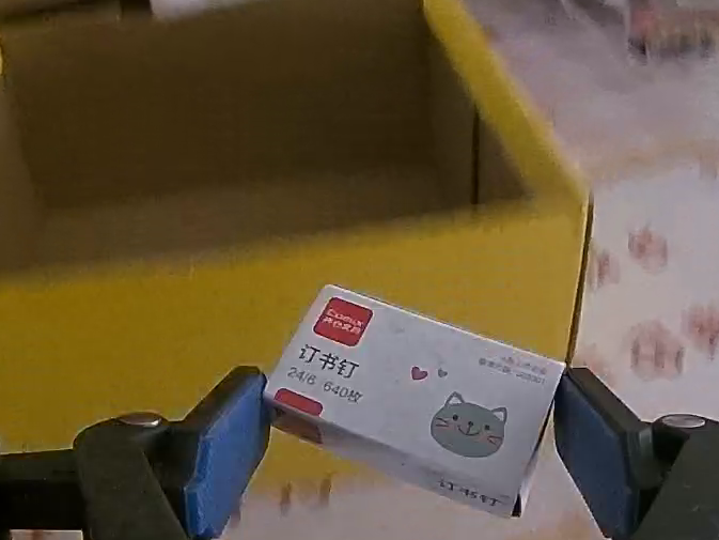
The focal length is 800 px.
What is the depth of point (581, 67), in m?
0.56
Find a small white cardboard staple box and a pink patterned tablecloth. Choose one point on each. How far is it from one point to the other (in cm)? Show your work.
Small white cardboard staple box: pixel (422, 411), depth ≈ 13.2 cm
Pink patterned tablecloth: pixel (702, 299), depth ≈ 36.5 cm
Offset in the image plane ≈ 14.0 cm
Depth offset = 36.5 - 13.2 = 23.3 cm
Straight-line distance = √(offset in the image plane² + depth offset²) = √(14.0² + 23.3²) = 27.2 cm
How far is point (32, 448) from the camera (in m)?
0.25
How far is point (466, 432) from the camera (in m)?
0.13
